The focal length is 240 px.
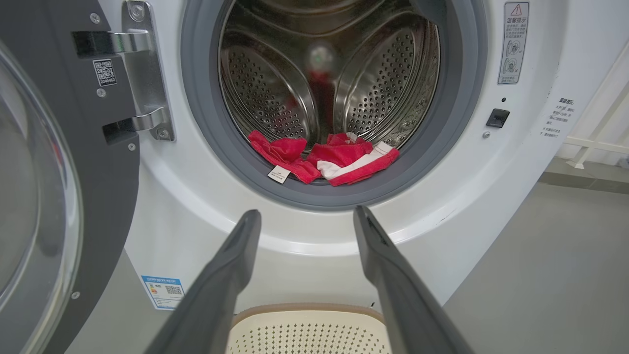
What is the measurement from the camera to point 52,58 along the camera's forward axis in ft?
0.476

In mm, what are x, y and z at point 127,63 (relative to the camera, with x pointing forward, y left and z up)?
(217, 173, 100)

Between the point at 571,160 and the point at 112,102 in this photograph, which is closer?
the point at 112,102

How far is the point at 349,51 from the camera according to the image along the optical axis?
496 millimetres

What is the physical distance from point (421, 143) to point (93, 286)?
394mm

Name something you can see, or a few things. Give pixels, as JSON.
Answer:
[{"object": "door", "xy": [54, 172]}]

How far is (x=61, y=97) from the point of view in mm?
154

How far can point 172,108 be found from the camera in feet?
0.849

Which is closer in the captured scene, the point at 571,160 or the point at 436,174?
the point at 436,174

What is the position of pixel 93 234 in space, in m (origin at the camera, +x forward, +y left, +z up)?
(0.205, 0.195, -0.057)

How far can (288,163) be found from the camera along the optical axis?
37.6 cm

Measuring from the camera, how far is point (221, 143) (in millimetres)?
282

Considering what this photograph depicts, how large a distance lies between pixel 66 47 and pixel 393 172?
13.48 inches

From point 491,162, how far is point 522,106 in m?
0.074

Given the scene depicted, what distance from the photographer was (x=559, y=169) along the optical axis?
1.078 meters

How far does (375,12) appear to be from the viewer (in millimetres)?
444

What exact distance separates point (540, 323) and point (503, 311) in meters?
0.088

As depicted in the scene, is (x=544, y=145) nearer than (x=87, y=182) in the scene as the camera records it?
No
